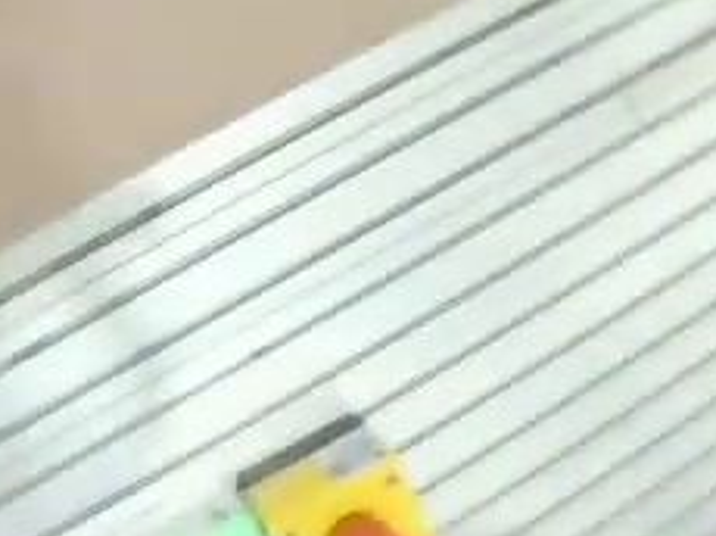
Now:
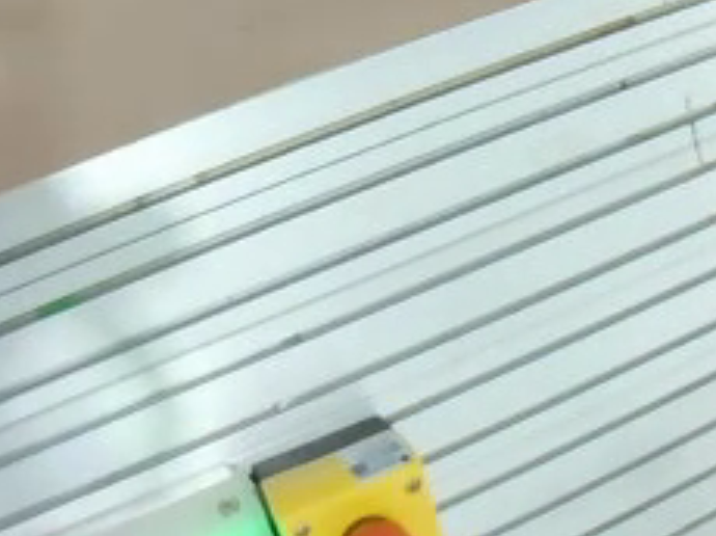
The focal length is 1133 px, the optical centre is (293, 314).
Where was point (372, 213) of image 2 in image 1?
[321, 220]
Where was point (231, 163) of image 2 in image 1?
[179, 192]
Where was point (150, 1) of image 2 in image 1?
[65, 79]
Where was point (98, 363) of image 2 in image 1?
[81, 395]
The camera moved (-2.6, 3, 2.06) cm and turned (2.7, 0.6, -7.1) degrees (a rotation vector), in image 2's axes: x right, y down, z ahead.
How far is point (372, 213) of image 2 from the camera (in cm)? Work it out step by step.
Same point in image 1: (321, 220)
Lens distortion: small
Corrected for the turn = (321, 220) rotated by (-2.7, -0.6, 7.1) degrees = (317, 277)
Shift in y = 277 − 213 = 64 px
Pixels from centre = 277 − 314 = -37 px
Depth = (focal length × move down − pixels from centre × move ahead) ÷ shift = (1133 × 3 − (-37) × 2.06) ÷ 64 = (3399 − (-76.22)) ÷ 64 = 3475.22 ÷ 64 = 54.3 cm
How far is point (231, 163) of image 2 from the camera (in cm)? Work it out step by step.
Same point in image 1: (179, 192)
Lens distortion: small
Corrected for the turn = (179, 192) rotated by (-2.7, -0.6, 7.1) degrees = (180, 232)
Shift in y = 232 − 163 = 69 px
Pixels from centre = 232 − 314 = -82 px
Depth = (focal length × move down − pixels from centre × move ahead) ÷ shift = (1133 × 3 − (-82) × 2.06) ÷ 69 = (3399 − (-168.92)) ÷ 69 = 3567.92 ÷ 69 = 51.7 cm
